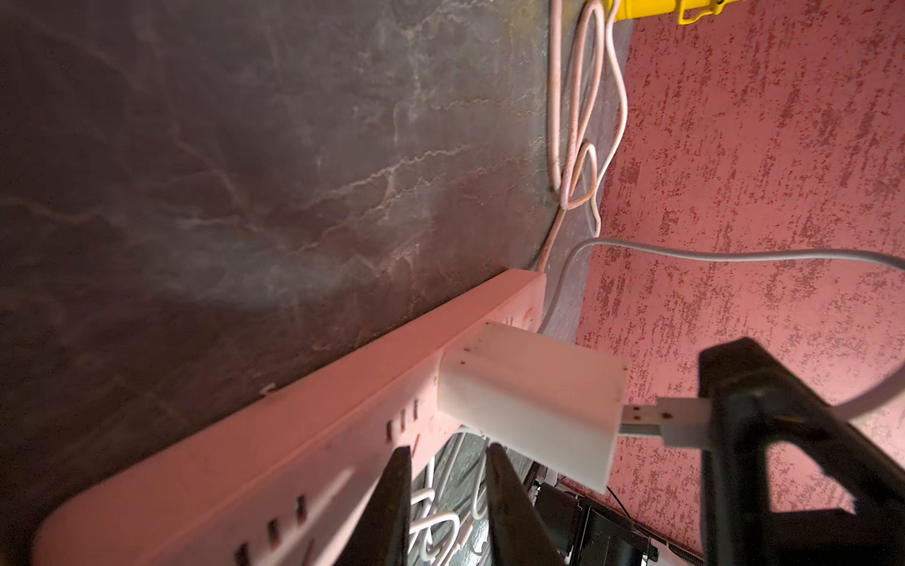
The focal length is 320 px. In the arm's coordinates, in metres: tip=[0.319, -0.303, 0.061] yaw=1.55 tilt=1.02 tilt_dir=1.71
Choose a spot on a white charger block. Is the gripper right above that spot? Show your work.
White charger block: at (529, 407)
Spot straight below the gripper: (403, 436)
Gap right in the picture ≈ 0.018 m
Gap up in the picture ≈ 0.013 m
Picture right, in the arm's axes = (cos(yaw), sin(yaw)) = (cos(1.55), sin(1.55)) = (0.021, 1.000)
Picture up, in the arm's axes = (-sin(yaw), cos(yaw)) = (-1.000, 0.021)
Move = gap right · picture right + gap up · picture up = 0.018 · (0.021, 1.000) + 0.013 · (-1.000, 0.021) = (-0.013, 0.018) m
Target = tip + move = (0.319, -0.303) + (-0.013, 0.018) = (0.306, -0.285) m
Distance to move = √((-0.013)² + 0.018²) = 0.022 m
Lined up (within 0.02 m)? 0.022 ≥ 0.02, so no
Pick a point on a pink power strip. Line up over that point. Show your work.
Pink power strip: at (274, 441)
Spot straight below the gripper: (403, 436)
Gap right in the picture ≈ -0.034 m
Gap up in the picture ≈ 0.022 m
Picture right, in the arm's axes = (cos(yaw), sin(yaw)) = (cos(1.55), sin(1.55)) = (0.021, 1.000)
Picture up, in the arm's axes = (-sin(yaw), cos(yaw)) = (-1.000, 0.021)
Move = gap right · picture right + gap up · picture up = -0.034 · (0.021, 1.000) + 0.022 · (-1.000, 0.021) = (-0.023, -0.034) m
Target = tip + move = (0.319, -0.303) + (-0.023, -0.034) = (0.296, -0.337) m
Distance to move = √((-0.023)² + (-0.034)²) = 0.041 m
Lined up to begin with (within 0.02 m)? 0.041 ≥ 0.02, so no
